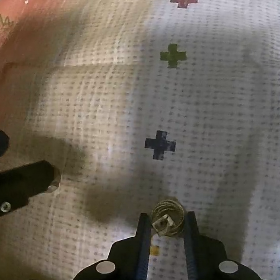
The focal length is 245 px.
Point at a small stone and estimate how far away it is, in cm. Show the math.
Pixel: (167, 217)
Endpoints: (166, 236), (170, 198)
Span in the image = sqrt((170 - 166)^2 + (236 - 198)^2) = 38 px
True span: about 1.9 cm
Distance = focal length * true span / span in the image = 245 * 1.9 / 38 = 12.2 cm
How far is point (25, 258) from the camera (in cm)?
13.0
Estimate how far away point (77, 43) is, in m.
0.156
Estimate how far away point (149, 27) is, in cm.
14.8
